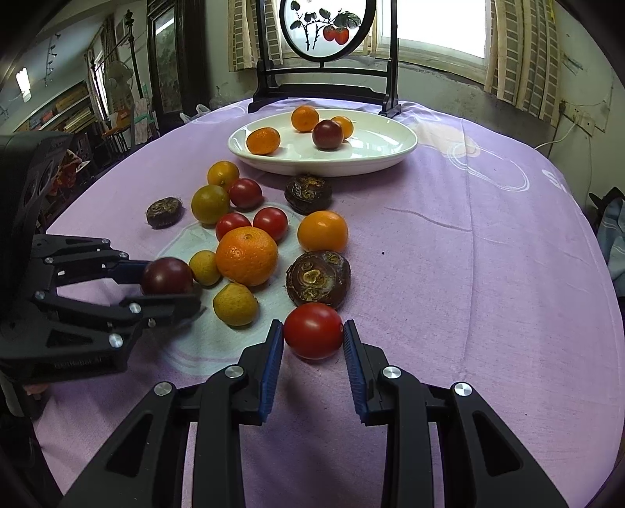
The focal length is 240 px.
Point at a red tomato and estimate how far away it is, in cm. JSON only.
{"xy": [313, 330], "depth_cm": 11.2}
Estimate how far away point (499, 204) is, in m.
0.221
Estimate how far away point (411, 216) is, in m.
0.210
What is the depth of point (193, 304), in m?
0.140
